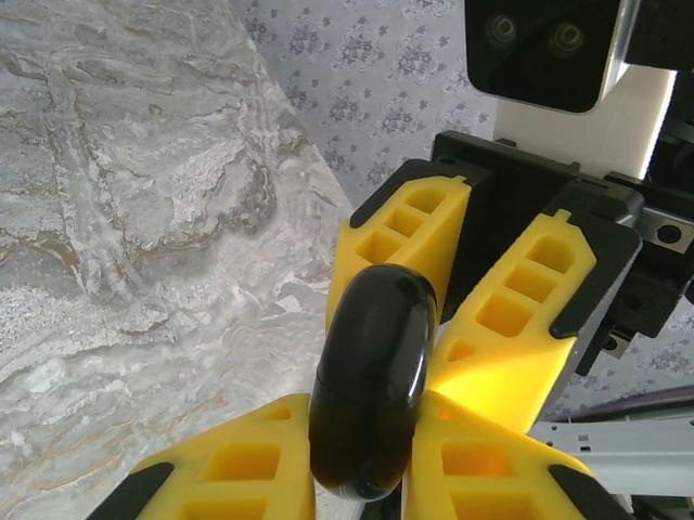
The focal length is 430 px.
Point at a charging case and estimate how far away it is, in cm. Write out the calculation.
Position in the image: (374, 346)
Edge pixels: (345, 497), (394, 265)
Span in the image = √((394 − 345)² + (497 − 265)²) = 237 px
Real span ≈ 4.2 cm
Depth = focal length × real span ÷ span in the image = 430 × 4.2 ÷ 237 = 7.6 cm
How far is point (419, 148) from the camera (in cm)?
62.9
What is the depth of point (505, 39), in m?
0.12
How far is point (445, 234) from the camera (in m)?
0.12
